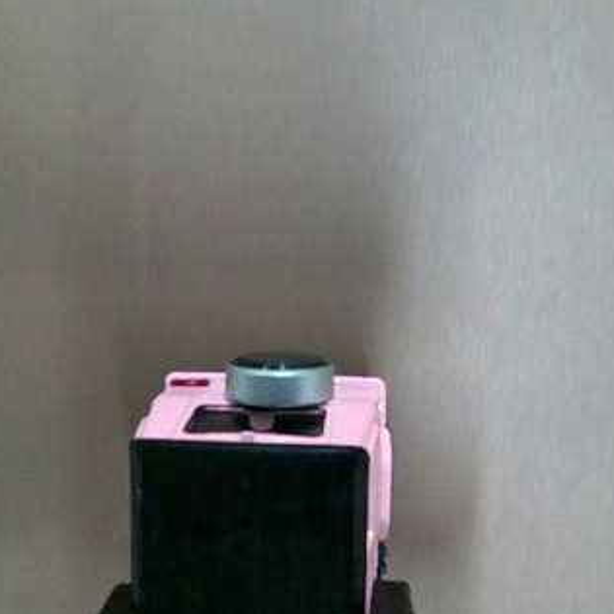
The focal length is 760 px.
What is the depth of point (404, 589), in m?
0.155
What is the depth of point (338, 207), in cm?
16.9
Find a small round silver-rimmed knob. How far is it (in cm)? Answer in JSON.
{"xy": [264, 381], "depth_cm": 13.4}
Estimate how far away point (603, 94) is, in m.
0.163
